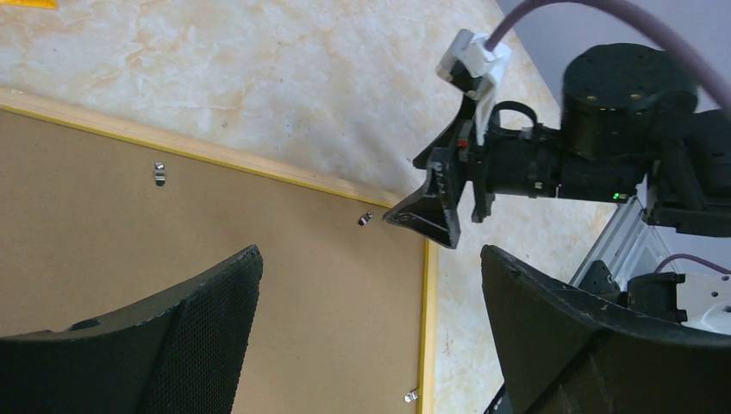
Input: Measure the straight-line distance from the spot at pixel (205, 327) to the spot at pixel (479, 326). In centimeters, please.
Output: 43.5
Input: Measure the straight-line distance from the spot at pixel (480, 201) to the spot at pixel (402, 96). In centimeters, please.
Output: 23.2
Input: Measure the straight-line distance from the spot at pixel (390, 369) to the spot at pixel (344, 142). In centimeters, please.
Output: 25.7
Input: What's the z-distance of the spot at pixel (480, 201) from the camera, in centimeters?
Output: 32.5
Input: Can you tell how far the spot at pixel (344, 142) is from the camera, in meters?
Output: 0.437
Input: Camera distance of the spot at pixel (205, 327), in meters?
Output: 0.097
